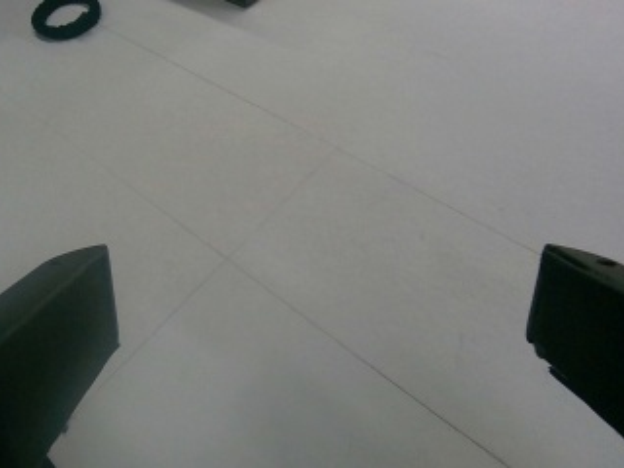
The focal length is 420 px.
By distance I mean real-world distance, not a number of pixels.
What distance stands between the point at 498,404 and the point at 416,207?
0.098 m

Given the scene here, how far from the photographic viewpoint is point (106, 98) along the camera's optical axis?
27.4cm

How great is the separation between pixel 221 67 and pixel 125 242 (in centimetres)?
14.7

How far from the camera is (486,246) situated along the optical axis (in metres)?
0.209

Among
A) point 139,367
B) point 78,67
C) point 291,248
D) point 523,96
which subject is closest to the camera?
point 139,367

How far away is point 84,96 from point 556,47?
0.317m

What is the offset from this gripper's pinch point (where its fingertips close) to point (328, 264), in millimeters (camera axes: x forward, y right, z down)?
(91, 7, 6)

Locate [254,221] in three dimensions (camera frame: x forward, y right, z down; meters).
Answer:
(0.218, -0.030, -0.007)

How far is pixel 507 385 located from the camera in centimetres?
17.3

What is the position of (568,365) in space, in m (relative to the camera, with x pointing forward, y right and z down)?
(0.084, 0.049, 0.025)

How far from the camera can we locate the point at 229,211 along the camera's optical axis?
0.727 ft

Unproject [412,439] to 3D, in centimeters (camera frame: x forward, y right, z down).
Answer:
(16.2, 3.8, 7.8)

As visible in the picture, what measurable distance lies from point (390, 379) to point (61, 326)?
5.36 inches

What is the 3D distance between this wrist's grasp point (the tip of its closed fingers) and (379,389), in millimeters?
84

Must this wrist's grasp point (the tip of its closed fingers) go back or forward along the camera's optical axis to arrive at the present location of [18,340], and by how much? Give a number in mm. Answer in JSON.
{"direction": "back", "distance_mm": 54}

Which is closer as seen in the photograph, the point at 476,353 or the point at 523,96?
the point at 476,353

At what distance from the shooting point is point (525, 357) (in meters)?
0.179

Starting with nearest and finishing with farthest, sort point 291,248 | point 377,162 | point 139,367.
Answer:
point 139,367
point 291,248
point 377,162

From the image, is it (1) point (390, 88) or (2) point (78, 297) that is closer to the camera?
(2) point (78, 297)

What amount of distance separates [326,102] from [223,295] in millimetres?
142

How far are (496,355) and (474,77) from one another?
18.1cm

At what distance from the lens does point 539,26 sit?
304 millimetres

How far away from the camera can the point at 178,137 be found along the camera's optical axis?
0.828ft

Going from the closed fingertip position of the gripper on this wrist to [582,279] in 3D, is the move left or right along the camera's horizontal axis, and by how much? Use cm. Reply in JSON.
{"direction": "right", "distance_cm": 4.8}

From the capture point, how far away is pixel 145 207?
22.4 cm

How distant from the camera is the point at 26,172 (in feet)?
0.784

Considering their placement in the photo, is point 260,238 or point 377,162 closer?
point 260,238
